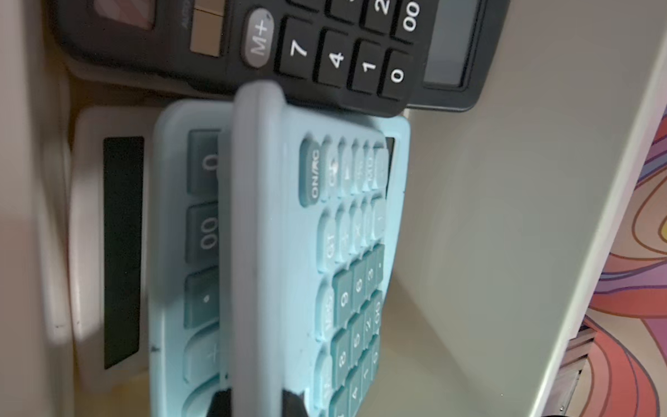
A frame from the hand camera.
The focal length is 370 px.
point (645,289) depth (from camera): 679 mm
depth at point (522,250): 197 mm
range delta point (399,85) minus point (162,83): 62 mm
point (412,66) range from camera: 172 mm
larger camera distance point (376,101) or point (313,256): point (376,101)
